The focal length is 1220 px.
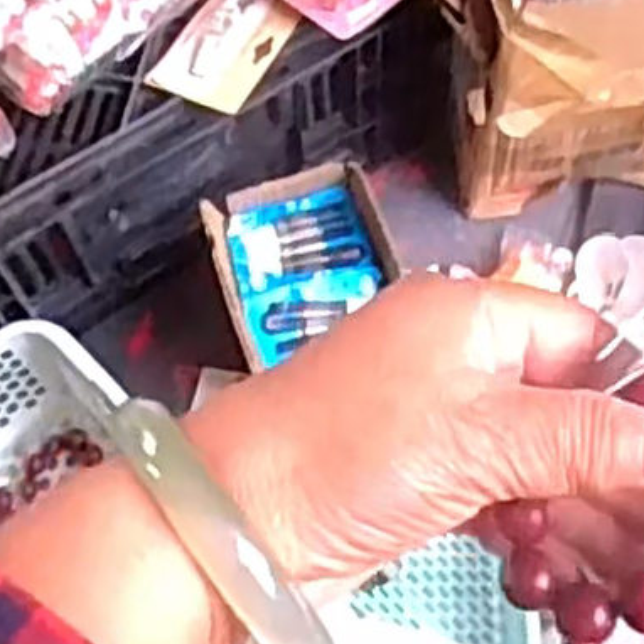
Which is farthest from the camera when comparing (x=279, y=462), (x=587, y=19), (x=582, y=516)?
(x=587, y=19)

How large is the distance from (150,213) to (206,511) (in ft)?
1.666

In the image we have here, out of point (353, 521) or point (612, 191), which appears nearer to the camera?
point (353, 521)

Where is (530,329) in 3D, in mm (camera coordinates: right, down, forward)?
(51, 2, 295)

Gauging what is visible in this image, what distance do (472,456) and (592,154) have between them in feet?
1.790

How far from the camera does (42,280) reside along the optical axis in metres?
0.748

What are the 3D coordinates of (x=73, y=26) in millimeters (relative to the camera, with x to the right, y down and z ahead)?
(-130, -154, 631)

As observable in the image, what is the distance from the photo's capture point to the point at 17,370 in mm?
743

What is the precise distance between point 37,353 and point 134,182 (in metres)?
0.125

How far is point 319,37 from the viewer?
699 mm

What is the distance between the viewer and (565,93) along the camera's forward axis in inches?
25.93

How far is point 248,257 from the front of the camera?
730mm

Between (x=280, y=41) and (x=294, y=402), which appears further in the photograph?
(x=280, y=41)

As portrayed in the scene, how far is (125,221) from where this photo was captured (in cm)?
74.2

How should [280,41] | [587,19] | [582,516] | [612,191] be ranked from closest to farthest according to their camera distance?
[582,516] → [587,19] → [280,41] → [612,191]

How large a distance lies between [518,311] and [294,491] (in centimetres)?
7.3

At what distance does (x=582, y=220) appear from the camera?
84.2 centimetres

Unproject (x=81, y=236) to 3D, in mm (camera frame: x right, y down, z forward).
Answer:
(-140, -50, 715)

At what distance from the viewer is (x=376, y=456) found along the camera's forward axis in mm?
262

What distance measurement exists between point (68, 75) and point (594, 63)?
0.282 meters

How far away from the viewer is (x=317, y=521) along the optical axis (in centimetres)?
26.3

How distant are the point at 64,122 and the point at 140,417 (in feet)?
1.449
